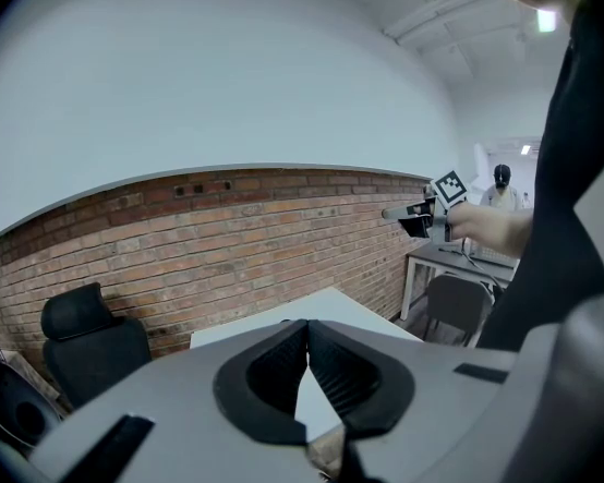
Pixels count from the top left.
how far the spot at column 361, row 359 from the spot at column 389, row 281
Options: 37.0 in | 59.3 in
59.3 in
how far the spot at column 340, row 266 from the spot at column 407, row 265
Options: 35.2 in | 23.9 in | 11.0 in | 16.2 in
35.2 in
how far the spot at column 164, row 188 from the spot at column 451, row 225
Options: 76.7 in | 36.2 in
36.2 in
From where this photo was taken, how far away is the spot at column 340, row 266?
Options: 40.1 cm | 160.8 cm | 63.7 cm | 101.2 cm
101.2 cm
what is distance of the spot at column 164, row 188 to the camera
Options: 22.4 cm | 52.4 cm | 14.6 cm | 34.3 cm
52.4 cm
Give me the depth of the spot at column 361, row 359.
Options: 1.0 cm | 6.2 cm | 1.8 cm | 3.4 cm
6.2 cm
